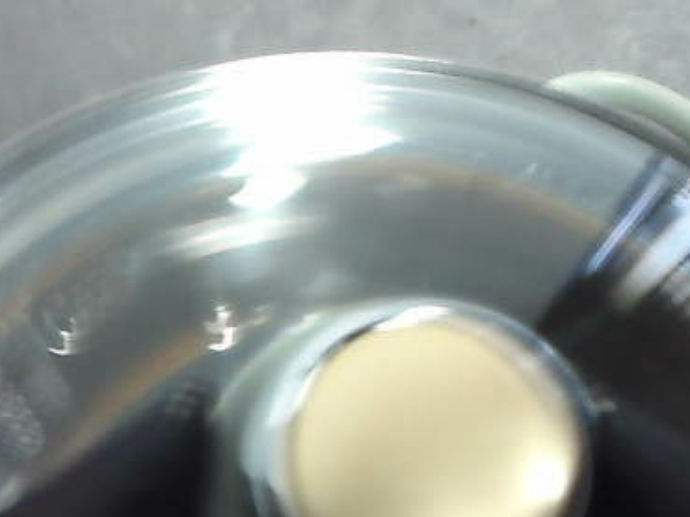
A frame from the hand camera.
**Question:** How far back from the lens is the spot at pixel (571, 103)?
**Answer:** 21 centimeters

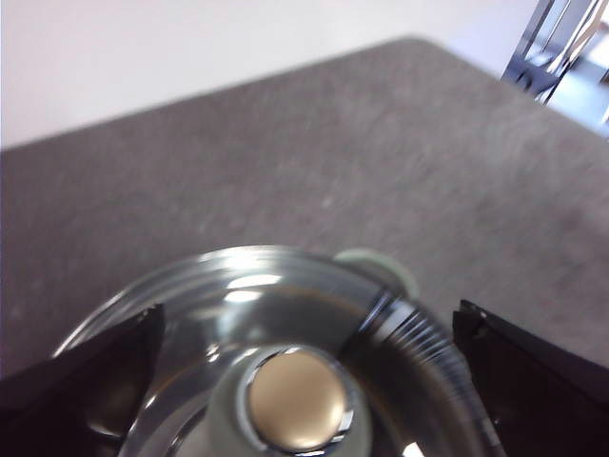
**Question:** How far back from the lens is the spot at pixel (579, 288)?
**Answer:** 51 centimeters

